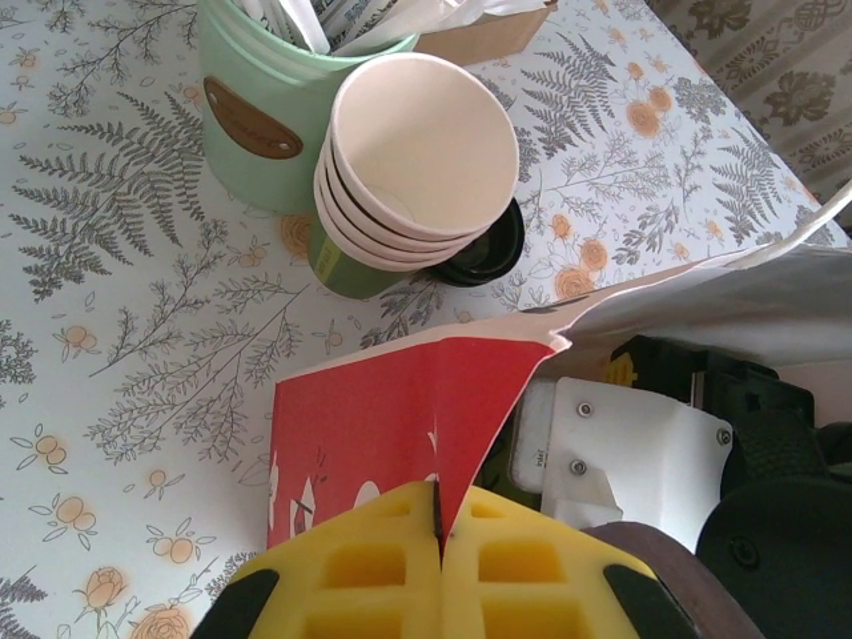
An arrow drawn on the photo from the black lid at 493,253 to the mint-green jar at 270,89 points which way horizontally, left or right?
Answer:
left
After rotating this photo by 360 degrees, is the mint-green jar at 270,89 to the left or right of the black lid at 493,253?
Answer:
left
Which of the mint-green jar at 270,89 or the black lid at 493,253 leaves more empty space between itself and the bottom of the image?
Answer:
the mint-green jar
